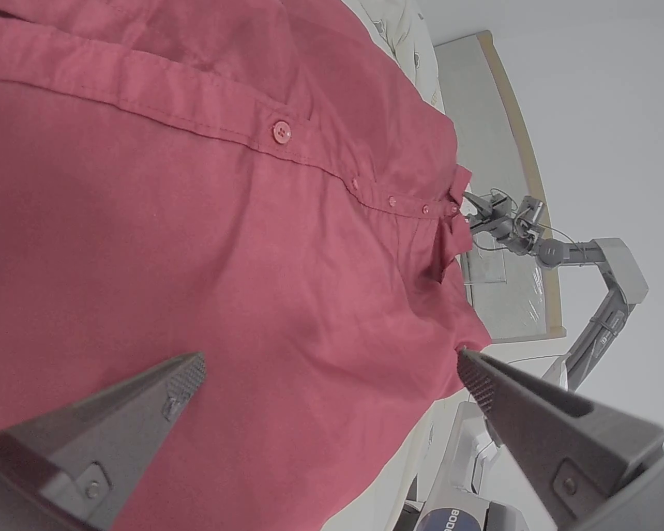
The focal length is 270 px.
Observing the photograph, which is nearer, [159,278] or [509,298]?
[159,278]

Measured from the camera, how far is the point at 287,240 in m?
0.138

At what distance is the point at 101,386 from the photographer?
0.062 metres

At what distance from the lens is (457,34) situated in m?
0.973

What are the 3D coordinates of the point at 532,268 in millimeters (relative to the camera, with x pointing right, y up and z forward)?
(840, -39, 975)

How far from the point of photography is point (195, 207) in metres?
0.094

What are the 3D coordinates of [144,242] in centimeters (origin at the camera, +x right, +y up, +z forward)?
(-6.3, 0.6, 7.9)

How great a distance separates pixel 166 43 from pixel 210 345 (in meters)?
0.117

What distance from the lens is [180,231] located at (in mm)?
90

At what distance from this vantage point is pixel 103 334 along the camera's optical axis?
6.6 cm

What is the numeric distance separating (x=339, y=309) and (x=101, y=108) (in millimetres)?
157

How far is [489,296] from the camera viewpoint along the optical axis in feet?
3.478

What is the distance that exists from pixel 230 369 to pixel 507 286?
3.973ft

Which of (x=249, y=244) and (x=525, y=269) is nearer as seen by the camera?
(x=249, y=244)

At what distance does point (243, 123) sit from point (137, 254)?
71 mm

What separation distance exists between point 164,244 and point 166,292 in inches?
0.67

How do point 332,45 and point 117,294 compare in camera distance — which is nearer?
point 117,294

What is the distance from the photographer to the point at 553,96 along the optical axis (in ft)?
2.948

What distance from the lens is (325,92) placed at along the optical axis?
171 mm

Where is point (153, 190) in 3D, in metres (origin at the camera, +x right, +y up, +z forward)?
(-0.062, 0.024, 0.079)

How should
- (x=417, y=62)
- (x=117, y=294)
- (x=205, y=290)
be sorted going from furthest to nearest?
(x=417, y=62)
(x=205, y=290)
(x=117, y=294)

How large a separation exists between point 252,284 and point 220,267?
18mm

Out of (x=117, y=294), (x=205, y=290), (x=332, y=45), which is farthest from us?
(x=332, y=45)
